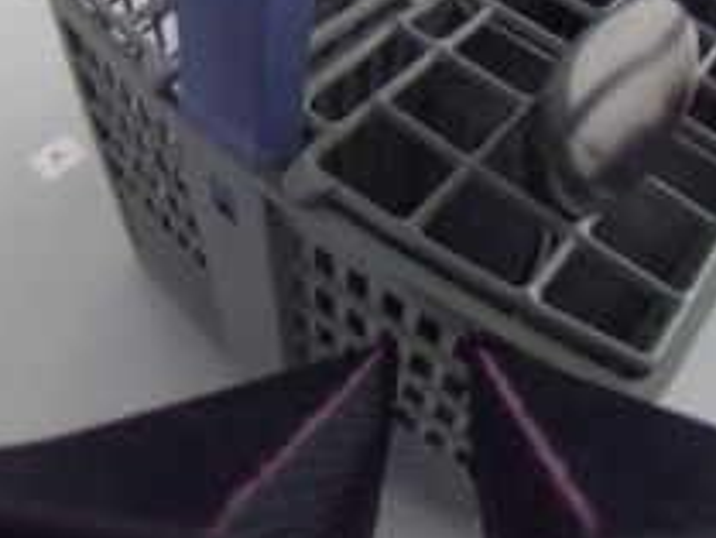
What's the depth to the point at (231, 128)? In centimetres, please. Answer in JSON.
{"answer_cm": 11.5}

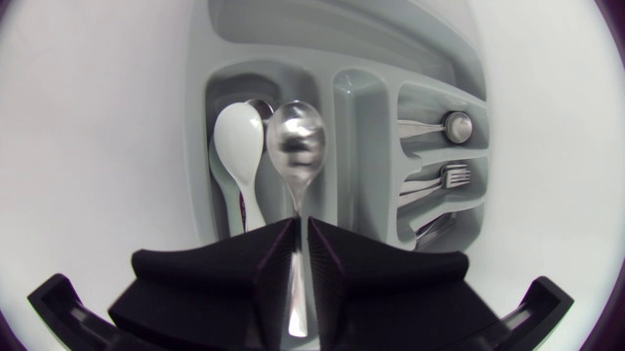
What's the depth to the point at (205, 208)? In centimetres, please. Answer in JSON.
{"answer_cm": 9.6}

